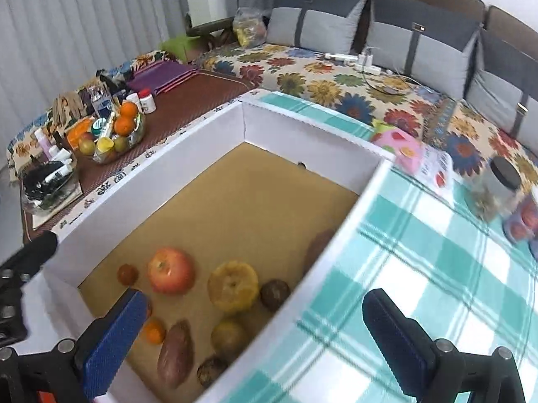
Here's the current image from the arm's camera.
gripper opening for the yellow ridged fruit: 6.4 centimeters
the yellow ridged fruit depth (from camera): 29.3 centimeters
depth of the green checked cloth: 35.7 centimeters
